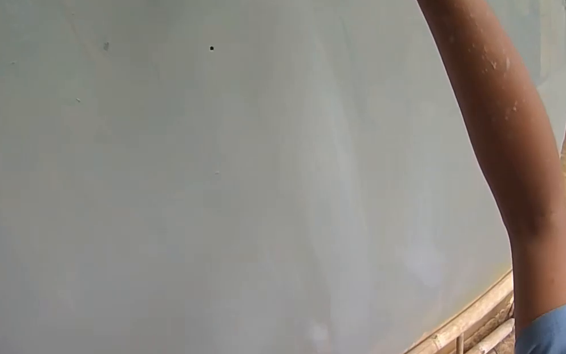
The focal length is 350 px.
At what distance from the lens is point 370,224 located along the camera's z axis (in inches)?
26.33

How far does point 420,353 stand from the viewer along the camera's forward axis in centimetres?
109.3

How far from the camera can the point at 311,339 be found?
78.7cm

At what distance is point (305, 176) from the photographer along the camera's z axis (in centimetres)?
53.9

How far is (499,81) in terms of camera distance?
0.210 metres

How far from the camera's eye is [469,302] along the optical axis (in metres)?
1.201

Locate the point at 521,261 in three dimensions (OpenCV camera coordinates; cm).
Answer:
(19.5, 6.4, 23.0)

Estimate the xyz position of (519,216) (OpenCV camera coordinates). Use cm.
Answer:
(19.8, 2.9, 24.2)

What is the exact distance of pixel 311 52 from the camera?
44.4 centimetres

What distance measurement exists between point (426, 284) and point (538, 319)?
79.5 cm

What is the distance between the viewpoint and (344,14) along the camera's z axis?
1.432 ft

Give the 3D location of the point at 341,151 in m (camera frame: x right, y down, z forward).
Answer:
(0.092, -0.040, 0.548)

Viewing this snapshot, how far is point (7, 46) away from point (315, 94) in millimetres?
397

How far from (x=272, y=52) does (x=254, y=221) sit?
254mm

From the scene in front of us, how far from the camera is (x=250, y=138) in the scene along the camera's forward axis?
0.465 metres
